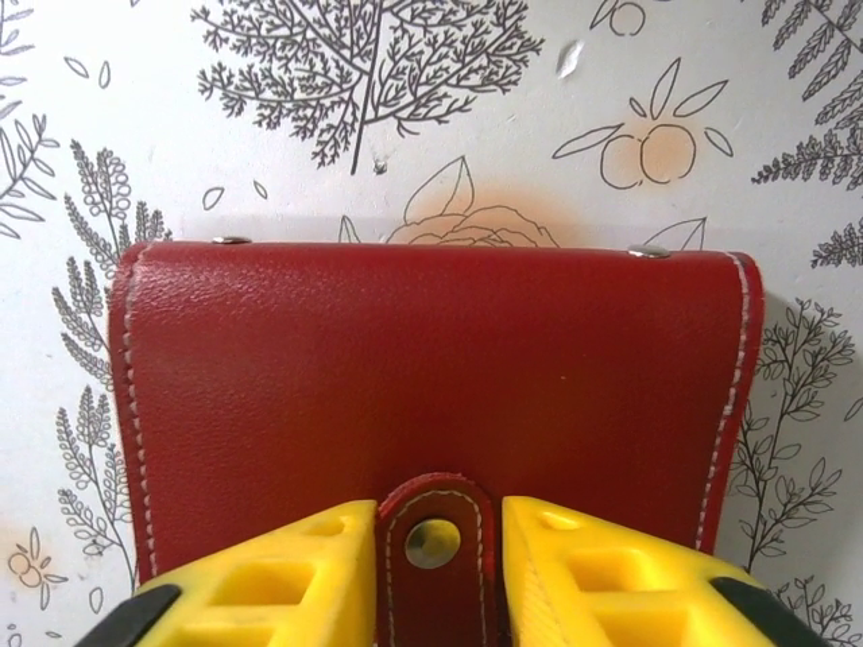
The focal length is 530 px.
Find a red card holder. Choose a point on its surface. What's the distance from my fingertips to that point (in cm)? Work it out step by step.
Where the fingertips would meet: pixel (442, 523), depth ~ 9.3 cm
Red card holder: pixel (294, 380), depth ~ 8.5 cm
Ahead = object depth - fingertip depth = 8.5 - 9.3 = -0.8 cm
Right of the fingertips ~ -2.4 cm
Down from the fingertips ~ -2.6 cm
Straight-line distance = sqrt(ahead**2 + right**2 + down**2) = sqrt((-0.8)**2 + (-2.4)**2 + (-2.6)**2) = 3.6 cm
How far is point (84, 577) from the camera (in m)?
0.12
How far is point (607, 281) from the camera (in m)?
0.08
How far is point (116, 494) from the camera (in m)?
0.11
